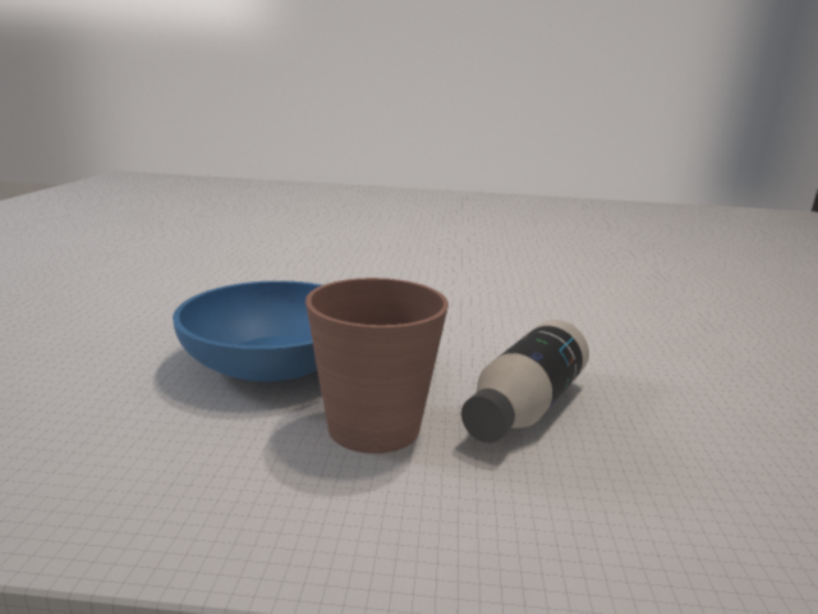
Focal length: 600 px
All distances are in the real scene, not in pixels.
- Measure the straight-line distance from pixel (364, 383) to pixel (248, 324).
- About 0.199 m.
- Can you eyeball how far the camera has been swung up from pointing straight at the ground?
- About 69 degrees.
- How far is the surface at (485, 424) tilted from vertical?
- About 0 degrees.
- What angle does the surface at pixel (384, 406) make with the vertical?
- About 8 degrees.
